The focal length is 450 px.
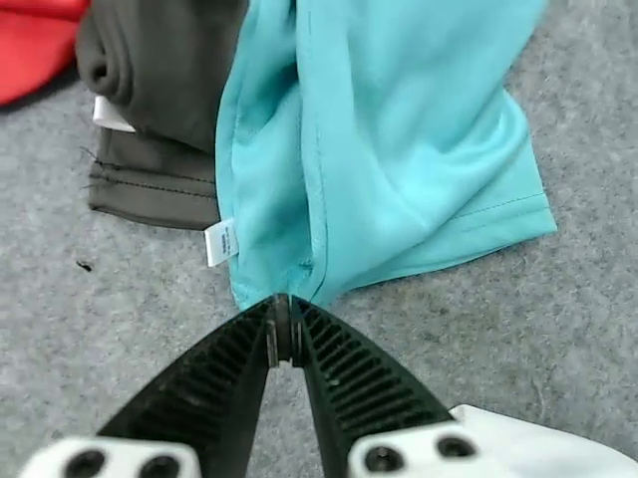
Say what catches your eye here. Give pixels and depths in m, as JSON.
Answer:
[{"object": "teal shirt", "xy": [379, 130], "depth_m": 0.182}, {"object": "dark shirt", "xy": [160, 90], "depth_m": 0.175}, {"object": "red shirt", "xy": [30, 41], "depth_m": 0.189}]

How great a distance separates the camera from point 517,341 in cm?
21.0

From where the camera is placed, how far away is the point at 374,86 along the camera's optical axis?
17.4 cm

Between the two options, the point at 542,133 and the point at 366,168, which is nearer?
the point at 366,168

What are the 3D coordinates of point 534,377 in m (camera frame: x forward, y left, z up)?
(0.212, -0.106, -0.068)

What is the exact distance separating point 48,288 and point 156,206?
0.057 meters

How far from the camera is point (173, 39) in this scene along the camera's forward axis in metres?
0.170

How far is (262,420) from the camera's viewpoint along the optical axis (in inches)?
8.00

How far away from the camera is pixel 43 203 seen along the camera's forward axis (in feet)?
0.623

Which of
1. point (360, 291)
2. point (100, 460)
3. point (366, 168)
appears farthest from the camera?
point (360, 291)

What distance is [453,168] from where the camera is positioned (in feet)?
0.630

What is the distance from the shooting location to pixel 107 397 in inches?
7.77

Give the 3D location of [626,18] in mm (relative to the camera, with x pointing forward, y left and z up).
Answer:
(204, -145, 97)

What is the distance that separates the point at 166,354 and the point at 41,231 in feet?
0.241

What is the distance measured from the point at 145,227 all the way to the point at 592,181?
0.201m

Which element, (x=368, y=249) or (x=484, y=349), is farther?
(x=484, y=349)

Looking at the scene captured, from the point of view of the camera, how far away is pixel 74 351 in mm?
195
